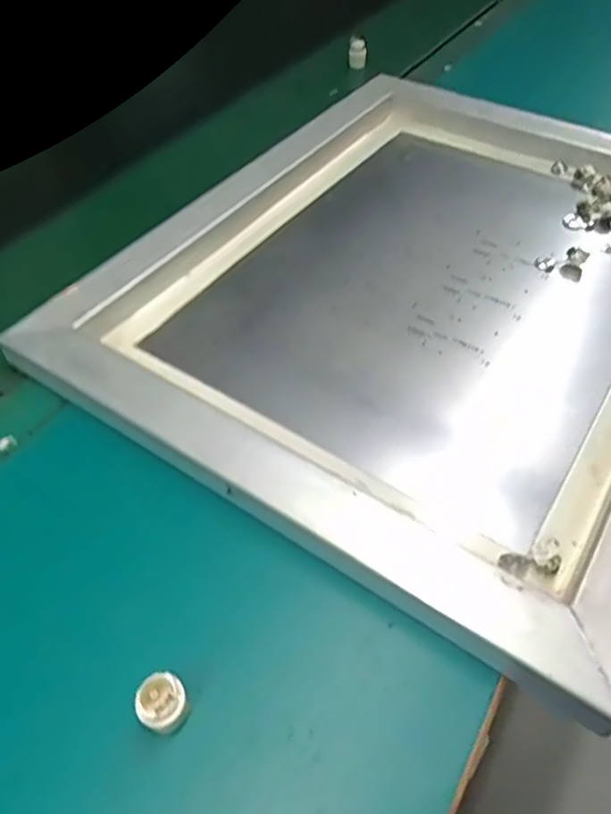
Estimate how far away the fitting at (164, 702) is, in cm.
26.8
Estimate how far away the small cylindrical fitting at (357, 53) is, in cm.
76.6
